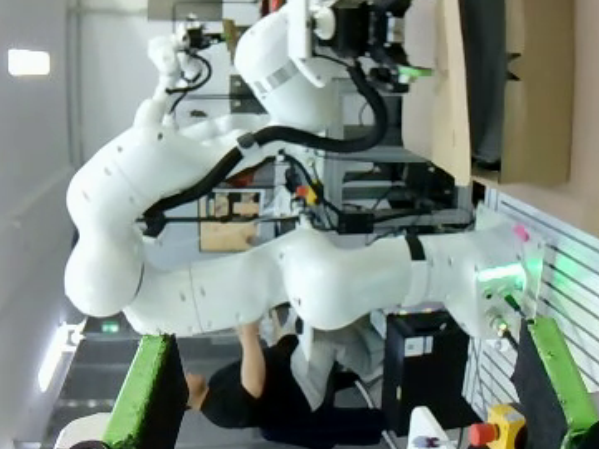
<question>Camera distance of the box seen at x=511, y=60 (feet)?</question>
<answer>2 feet.</answer>
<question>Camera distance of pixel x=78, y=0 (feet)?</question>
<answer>17 feet.</answer>
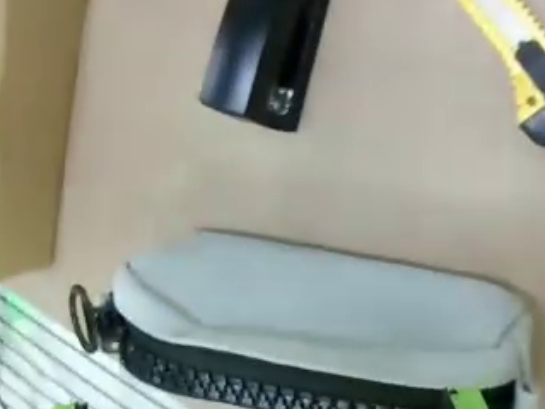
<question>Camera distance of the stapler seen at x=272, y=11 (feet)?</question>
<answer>1 foot.</answer>
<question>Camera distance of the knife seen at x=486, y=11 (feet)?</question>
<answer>1 foot.</answer>
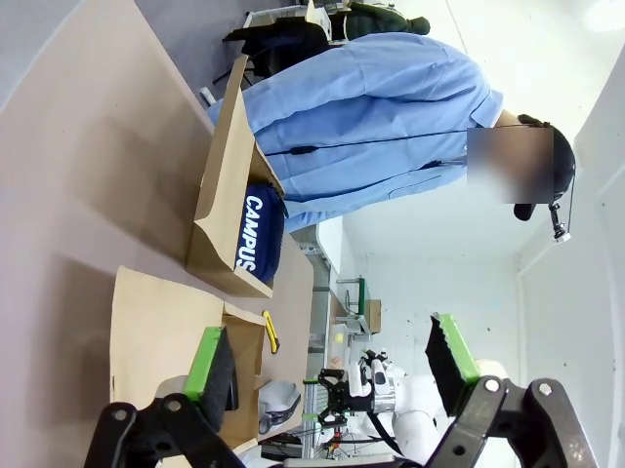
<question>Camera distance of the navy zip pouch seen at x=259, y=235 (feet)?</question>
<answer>2 feet.</answer>
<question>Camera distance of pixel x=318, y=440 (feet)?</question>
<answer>6 feet.</answer>
